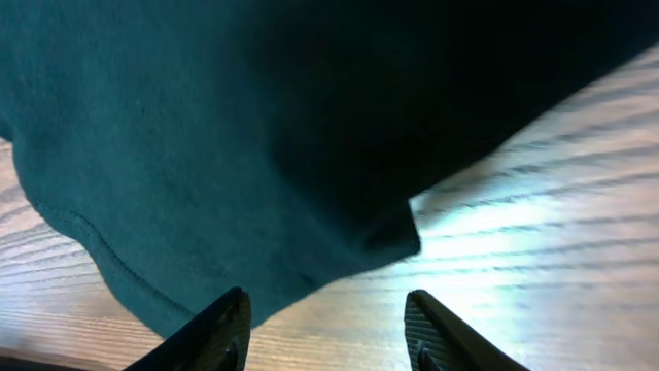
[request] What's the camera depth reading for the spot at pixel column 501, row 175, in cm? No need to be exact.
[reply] 9 cm
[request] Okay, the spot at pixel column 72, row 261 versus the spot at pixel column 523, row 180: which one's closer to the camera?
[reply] the spot at pixel column 523, row 180
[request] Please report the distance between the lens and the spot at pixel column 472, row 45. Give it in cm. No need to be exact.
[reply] 7 cm
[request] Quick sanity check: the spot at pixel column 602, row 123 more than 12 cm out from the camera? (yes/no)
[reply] no
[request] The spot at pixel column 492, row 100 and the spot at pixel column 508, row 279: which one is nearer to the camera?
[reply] the spot at pixel column 492, row 100
